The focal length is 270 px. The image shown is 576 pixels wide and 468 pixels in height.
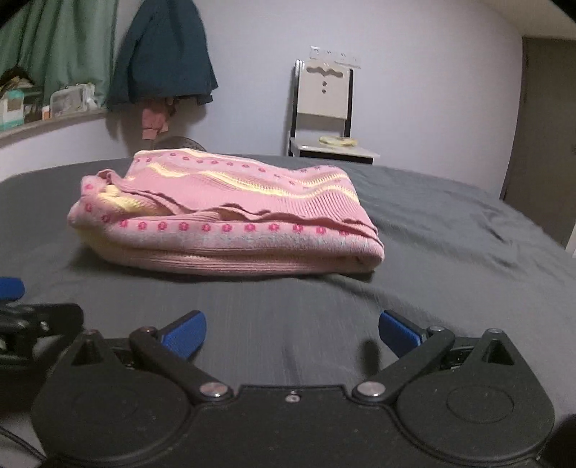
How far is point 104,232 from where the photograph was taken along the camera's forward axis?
0.141 meters

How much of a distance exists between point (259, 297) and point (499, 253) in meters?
0.292

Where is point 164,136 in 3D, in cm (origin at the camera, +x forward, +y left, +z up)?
(140.8, 79.3, 69.7)

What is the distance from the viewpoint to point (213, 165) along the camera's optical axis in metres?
0.204

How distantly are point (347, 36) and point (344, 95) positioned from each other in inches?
17.18

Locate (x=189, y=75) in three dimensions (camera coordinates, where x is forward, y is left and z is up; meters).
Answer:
(1.018, 0.497, 0.843)

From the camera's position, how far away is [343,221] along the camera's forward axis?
18.0 cm

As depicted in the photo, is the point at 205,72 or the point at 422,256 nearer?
the point at 422,256

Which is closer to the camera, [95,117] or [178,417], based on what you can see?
[178,417]

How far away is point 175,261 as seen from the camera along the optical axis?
0.537ft

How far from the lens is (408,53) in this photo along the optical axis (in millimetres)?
1334

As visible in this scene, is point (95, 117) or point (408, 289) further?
point (95, 117)

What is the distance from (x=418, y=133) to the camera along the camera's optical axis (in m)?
1.632

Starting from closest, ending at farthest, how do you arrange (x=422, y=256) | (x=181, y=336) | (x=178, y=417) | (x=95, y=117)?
(x=178, y=417)
(x=181, y=336)
(x=422, y=256)
(x=95, y=117)

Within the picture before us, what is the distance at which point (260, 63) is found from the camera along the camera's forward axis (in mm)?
1304

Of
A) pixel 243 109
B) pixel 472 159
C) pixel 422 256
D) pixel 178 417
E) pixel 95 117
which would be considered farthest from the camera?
pixel 472 159

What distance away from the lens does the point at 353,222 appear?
184mm

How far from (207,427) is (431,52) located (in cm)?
218.4

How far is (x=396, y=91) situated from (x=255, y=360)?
1.890m

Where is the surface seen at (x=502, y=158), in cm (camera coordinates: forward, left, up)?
(180.4, -193.2, 84.9)

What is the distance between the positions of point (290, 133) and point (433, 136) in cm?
108.5

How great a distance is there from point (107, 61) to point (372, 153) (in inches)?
56.35

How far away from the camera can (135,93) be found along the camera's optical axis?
0.945 meters
